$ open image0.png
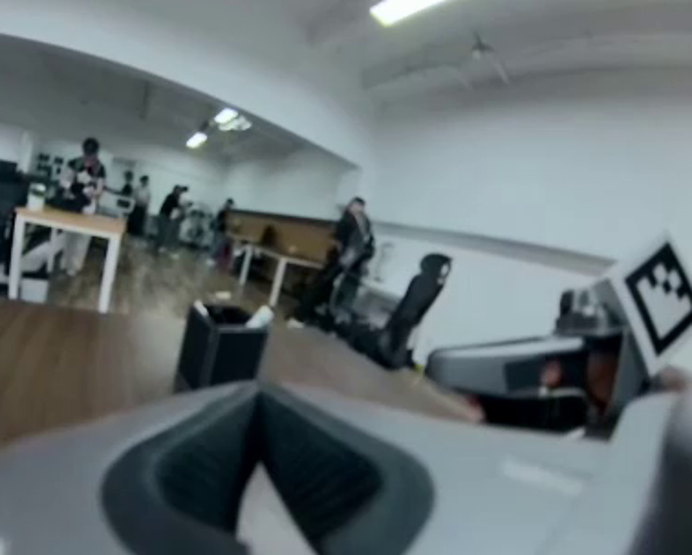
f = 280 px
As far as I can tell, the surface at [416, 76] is 2.7 m from the camera.
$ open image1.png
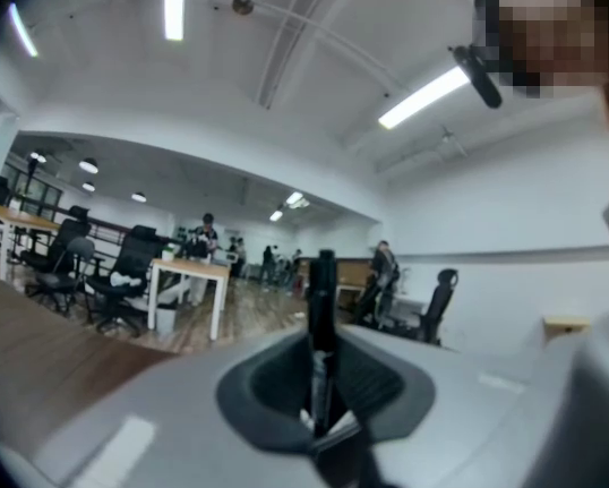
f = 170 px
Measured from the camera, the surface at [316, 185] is 2.6 m away.
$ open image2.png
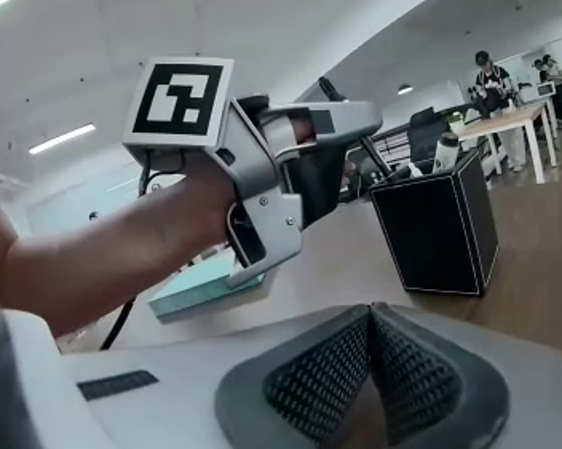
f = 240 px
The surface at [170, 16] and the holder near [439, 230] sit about 4.3 m from each other.
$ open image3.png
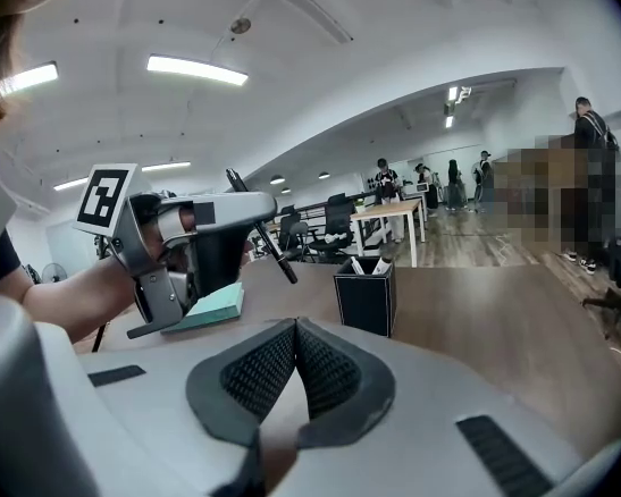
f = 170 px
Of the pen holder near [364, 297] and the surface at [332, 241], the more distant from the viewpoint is the surface at [332, 241].
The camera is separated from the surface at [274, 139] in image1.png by 2.4 m.
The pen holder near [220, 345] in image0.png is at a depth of 0.3 m.
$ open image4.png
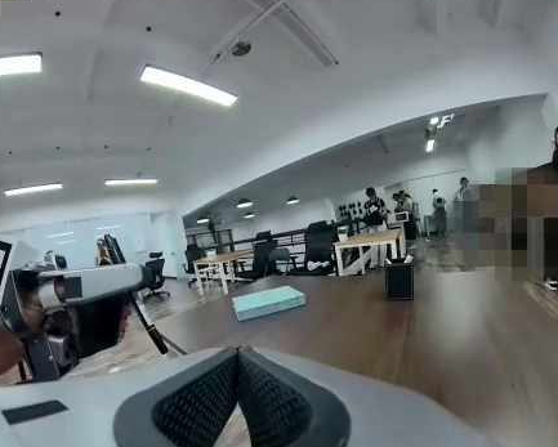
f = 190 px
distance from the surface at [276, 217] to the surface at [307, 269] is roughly 3.3 m
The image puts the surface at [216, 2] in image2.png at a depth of 2.7 m.
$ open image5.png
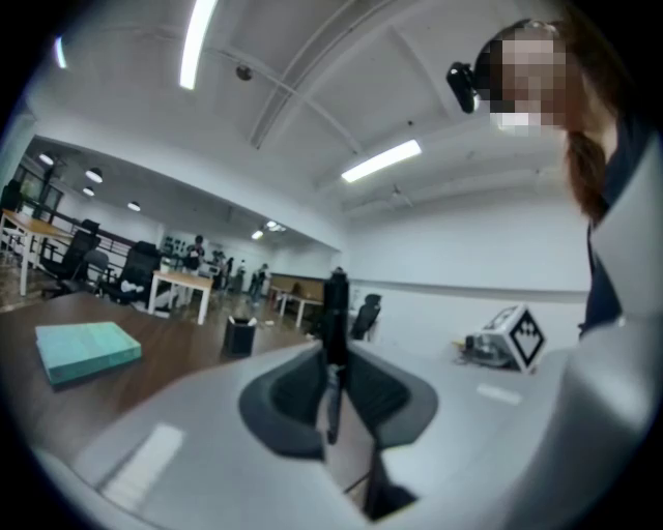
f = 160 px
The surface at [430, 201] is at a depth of 2.7 m.
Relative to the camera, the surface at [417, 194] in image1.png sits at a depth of 2.7 m.
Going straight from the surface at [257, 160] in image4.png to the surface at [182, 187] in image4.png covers 3.0 m.
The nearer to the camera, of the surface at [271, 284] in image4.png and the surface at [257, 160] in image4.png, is the surface at [271, 284] in image4.png.
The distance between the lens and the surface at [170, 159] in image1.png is 3.9 m.
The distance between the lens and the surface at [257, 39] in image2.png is 4.0 m.
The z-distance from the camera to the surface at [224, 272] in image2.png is 0.5 m.
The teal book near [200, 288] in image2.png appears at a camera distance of 0.5 m.
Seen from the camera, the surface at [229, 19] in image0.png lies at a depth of 1.8 m.
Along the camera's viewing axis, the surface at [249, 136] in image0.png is 5.3 m out.
